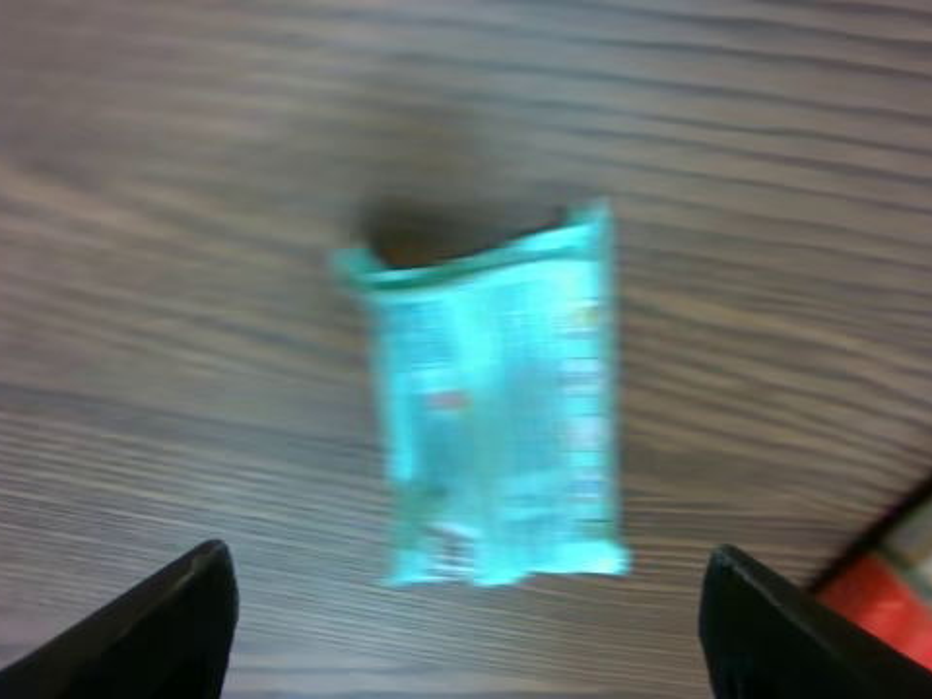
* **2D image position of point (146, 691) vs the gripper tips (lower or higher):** lower
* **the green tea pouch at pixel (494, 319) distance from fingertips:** 0.105 m
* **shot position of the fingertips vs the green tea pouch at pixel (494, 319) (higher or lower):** lower
